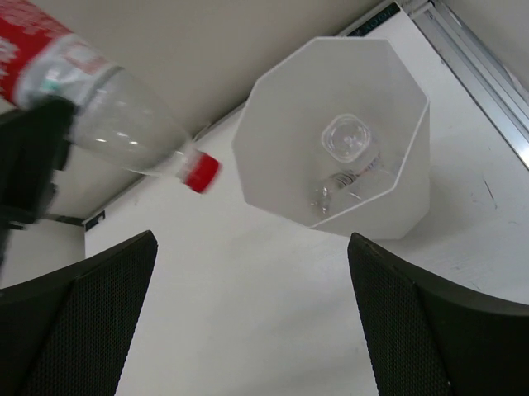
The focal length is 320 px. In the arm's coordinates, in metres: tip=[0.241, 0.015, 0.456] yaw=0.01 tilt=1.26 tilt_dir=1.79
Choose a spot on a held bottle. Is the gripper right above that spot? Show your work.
Held bottle: pixel (124, 124)
Going straight down, the gripper lands at: (416, 288)
Gap right in the picture ≈ -0.101 m
Gap up in the picture ≈ 0.089 m
Picture right, in the arm's axes = (cos(yaw), sin(yaw)) = (cos(0.01), sin(0.01)) = (1.000, 0.010)
Picture up, in the arm's axes = (-sin(yaw), cos(yaw)) = (-0.010, 1.000)
Move = gap right × picture right + gap up × picture up = -0.101 × (1.000, 0.010) + 0.089 × (-0.010, 1.000) = (-0.102, 0.088) m
New position = tip + move = (0.241, 0.015) + (-0.102, 0.088) = (0.139, 0.103) m
Length of the move = √((-0.102)² + 0.088²) = 0.135 m
Lined up (within 0.02 m)? 0.135 ≥ 0.02, so no
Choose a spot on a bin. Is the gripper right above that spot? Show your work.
Bin: pixel (248, 124)
Going straight down, the gripper lands at: (416, 288)
Gap right in the picture ≈ -0.129 m
Gap up in the picture ≈ 0.192 m
Picture right, in the arm's axes = (cos(yaw), sin(yaw)) = (cos(0.01), sin(0.01)) = (1.000, 0.010)
Picture up, in the arm's axes = (-sin(yaw), cos(yaw)) = (-0.010, 1.000)
Move = gap right × picture right + gap up × picture up = -0.129 × (1.000, 0.010) + 0.192 × (-0.010, 1.000) = (-0.131, 0.191) m
New position = tip + move = (0.241, 0.015) + (-0.131, 0.191) = (0.110, 0.206) m
Length of the move = √((-0.131)² + 0.191²) = 0.232 m
Lined up (within 0.02 m)? 0.232 ≥ 0.02, so no
